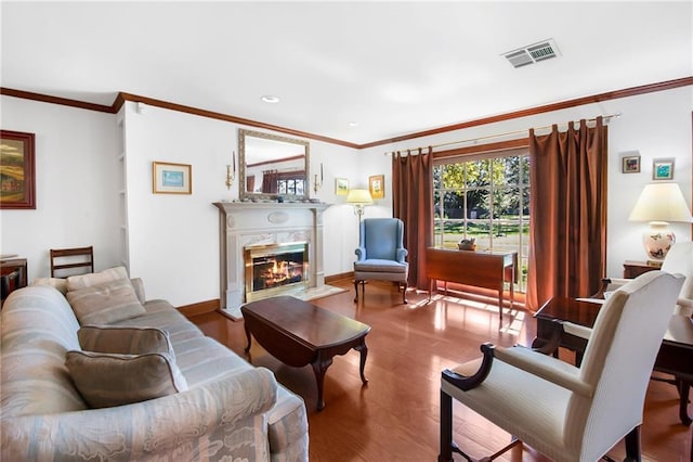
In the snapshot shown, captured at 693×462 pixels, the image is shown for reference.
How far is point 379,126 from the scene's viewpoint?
14.4 ft

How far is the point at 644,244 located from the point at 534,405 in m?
2.68

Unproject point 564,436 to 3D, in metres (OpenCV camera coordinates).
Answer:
(0.73, 0.68, 1.05)

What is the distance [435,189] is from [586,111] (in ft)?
6.48

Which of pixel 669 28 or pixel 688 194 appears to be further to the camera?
pixel 688 194

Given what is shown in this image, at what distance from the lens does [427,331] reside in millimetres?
3117

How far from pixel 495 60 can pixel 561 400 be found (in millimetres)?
2365

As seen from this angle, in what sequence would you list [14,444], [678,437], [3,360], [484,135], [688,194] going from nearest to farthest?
[14,444]
[3,360]
[678,437]
[688,194]
[484,135]

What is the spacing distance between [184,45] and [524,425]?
2.90 metres

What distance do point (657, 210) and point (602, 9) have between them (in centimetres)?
180

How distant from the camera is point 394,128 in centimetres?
451

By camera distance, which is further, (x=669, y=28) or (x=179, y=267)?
(x=179, y=267)

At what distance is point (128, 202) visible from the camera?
3.18 m

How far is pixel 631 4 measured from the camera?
1.82 m

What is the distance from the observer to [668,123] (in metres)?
2.92

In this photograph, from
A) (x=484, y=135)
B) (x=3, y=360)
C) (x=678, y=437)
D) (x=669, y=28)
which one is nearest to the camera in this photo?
(x=3, y=360)

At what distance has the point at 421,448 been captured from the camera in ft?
5.27

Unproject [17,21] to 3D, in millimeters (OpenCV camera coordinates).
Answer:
(-2008, -1280, 1928)

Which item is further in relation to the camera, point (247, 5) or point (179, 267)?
point (179, 267)

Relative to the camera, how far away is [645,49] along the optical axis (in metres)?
2.32

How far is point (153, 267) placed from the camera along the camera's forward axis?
3365 mm

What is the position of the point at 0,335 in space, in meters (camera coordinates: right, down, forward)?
(-1.36, 0.41, 1.24)

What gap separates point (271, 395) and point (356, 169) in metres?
4.86
